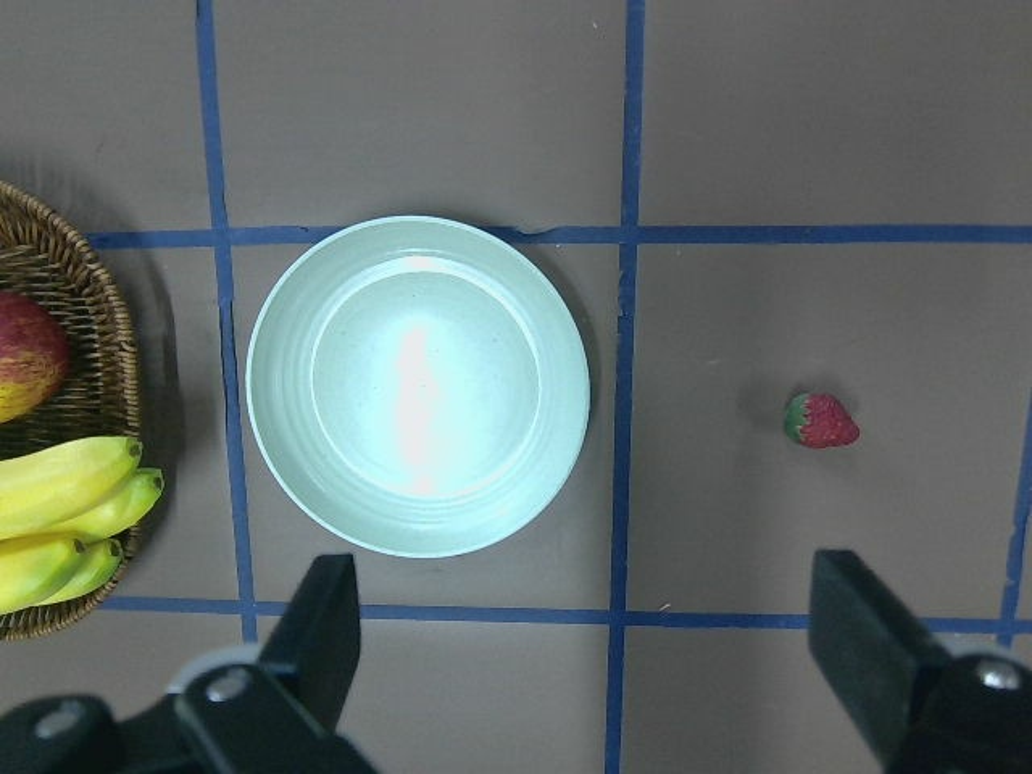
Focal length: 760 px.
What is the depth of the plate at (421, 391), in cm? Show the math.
True span ≈ 19.6 cm
Edges: (261, 309), (573, 464)
Apparent span = √((573 - 261)² + (464 - 309)²) = 348 px
Depth = focal length × true span / apparent span = 760 × 19.6 / 348 = 42.8 cm
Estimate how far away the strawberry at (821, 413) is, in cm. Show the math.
True span ≈ 2.9 cm
Edges: (821, 394), (821, 447)
Apparent span = 447 - 394 = 53 px
Depth = focal length × true span / apparent span = 760 × 2.9 / 53 = 41.6 cm
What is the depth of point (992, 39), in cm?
39.6
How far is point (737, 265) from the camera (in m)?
0.425
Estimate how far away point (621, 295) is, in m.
0.432
